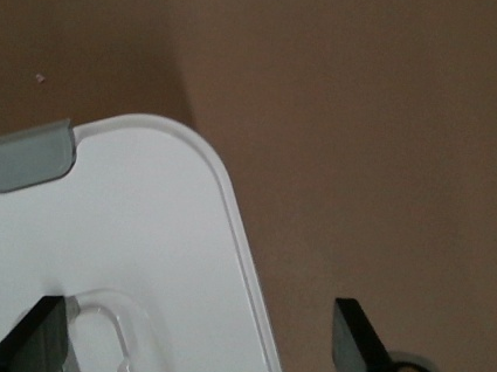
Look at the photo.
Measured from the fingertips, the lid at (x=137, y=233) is thirteen centimetres away.
